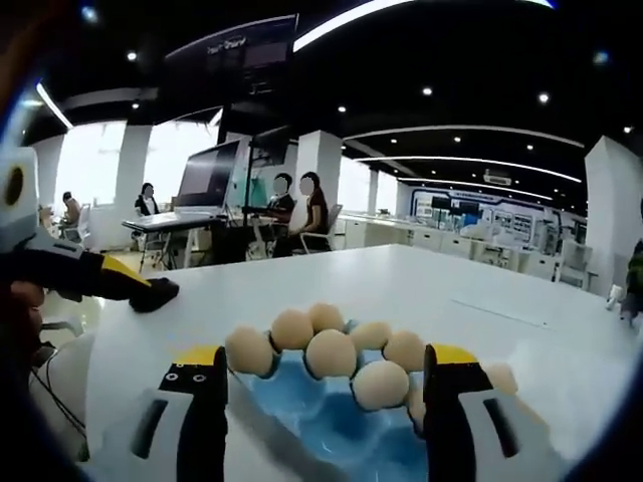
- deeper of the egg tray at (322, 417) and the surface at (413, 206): the surface at (413, 206)
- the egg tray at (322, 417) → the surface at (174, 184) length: 4.84 m
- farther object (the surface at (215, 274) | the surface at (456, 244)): the surface at (456, 244)
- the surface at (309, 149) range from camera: 4.39 m
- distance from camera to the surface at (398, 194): 6.00 m
